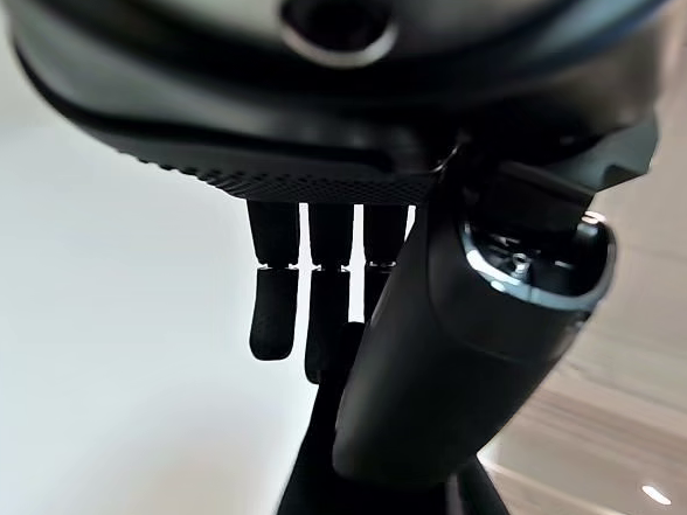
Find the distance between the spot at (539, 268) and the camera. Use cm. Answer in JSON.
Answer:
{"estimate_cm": 5.9}
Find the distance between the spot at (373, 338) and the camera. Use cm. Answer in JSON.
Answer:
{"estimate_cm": 8.2}
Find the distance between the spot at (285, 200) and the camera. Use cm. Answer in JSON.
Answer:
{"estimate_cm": 9.6}
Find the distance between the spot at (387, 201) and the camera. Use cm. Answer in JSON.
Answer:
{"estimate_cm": 9.1}
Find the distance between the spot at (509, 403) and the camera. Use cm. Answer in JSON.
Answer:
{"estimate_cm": 7.3}
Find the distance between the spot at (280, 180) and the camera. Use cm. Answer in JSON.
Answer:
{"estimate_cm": 8.0}
